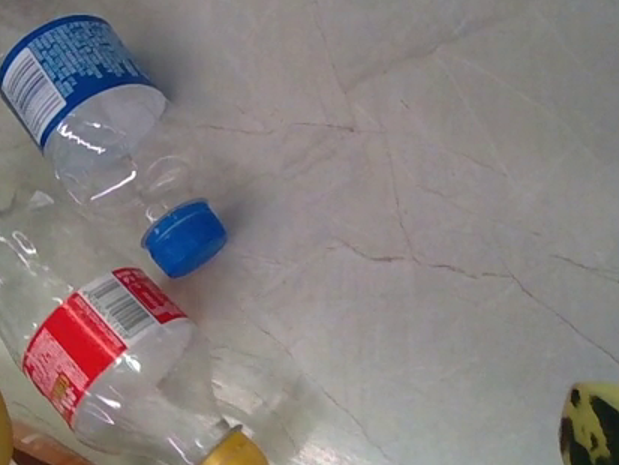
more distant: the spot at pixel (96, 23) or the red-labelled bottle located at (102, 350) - the spot at pixel (96, 23)
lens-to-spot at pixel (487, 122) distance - 0.221 m
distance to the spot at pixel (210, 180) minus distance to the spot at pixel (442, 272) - 0.035 m
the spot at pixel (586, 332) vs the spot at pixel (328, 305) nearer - the spot at pixel (586, 332)
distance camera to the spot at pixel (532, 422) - 0.215 m
